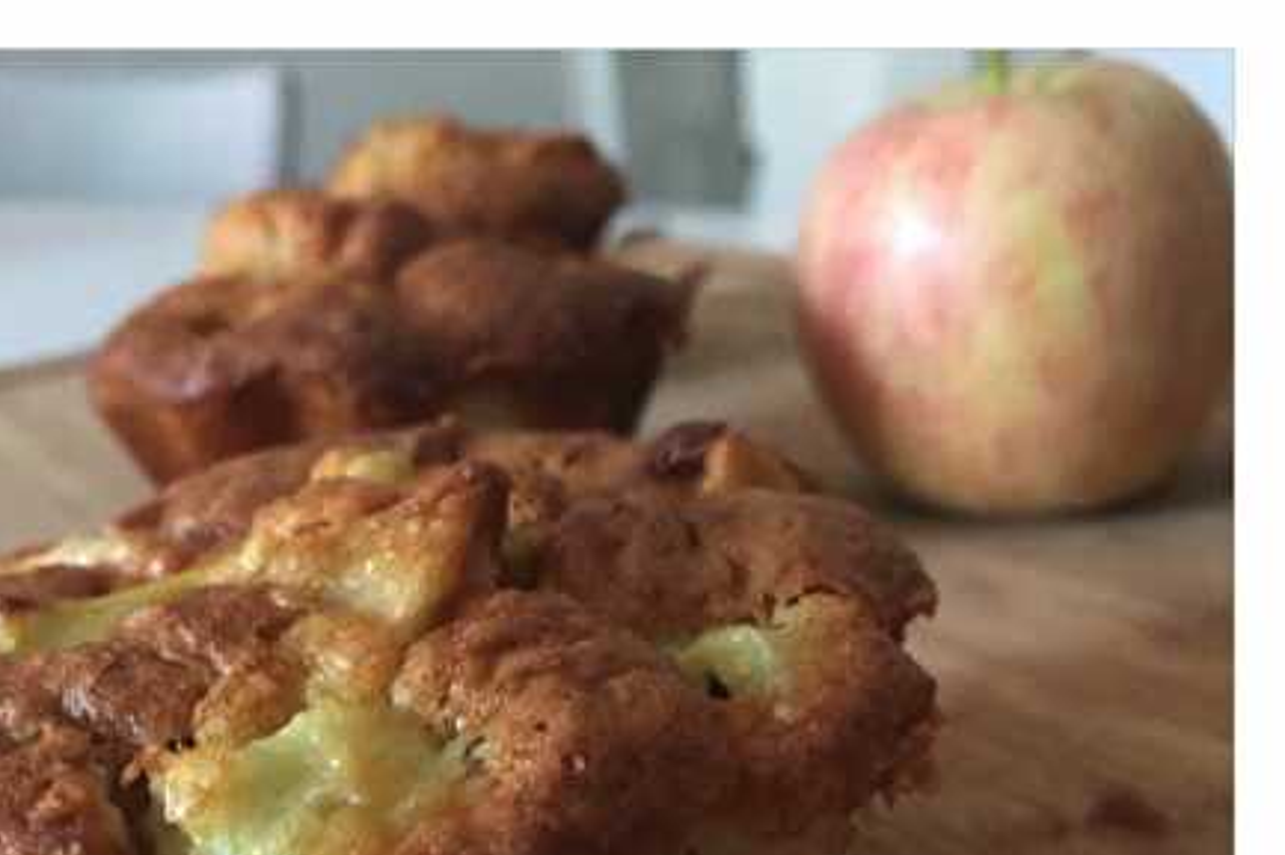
Query: Planning a pinch grasp on the red and yellow apple: how wide is it? In m, please.
Result: roughly 0.080 meters
Query: What's the z-distance of the red and yellow apple from the camera? In m, please.
Result: roughly 0.546 meters
Query: Can you estimate how far the red and yellow apple at 1025,289 is from the second cake in background at 488,179? In m, please.
Result: roughly 0.123 meters
Query: What is the depth value of the second cake in background at 488,179? In m, please.
Result: roughly 0.618 meters
